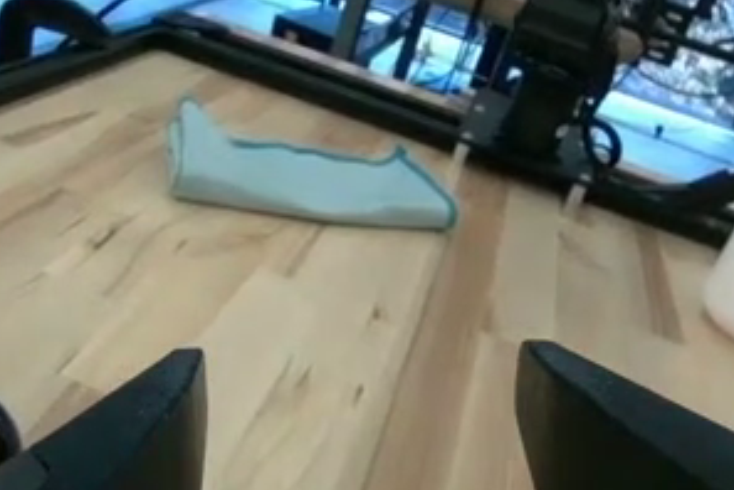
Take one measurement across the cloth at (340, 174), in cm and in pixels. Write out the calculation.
Physical size: about 20.9 cm
Edges: (168, 146), (448, 193)
Size in the image = sqrt((448 - 168)^2 + (193 - 146)^2) = 284 px
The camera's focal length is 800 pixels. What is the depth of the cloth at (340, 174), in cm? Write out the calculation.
Distance from the camera = focal length * physical size / size in the image = 800 * 20.9 / 284 = 58.9 cm
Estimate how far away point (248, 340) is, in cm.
40.0
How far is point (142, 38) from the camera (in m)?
0.753
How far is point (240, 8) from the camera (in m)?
3.527
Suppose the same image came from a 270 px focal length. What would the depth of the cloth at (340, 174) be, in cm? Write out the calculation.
Distance from the camera = focal length * physical size / size in the image = 270 * 20.9 / 284 = 19.9 cm
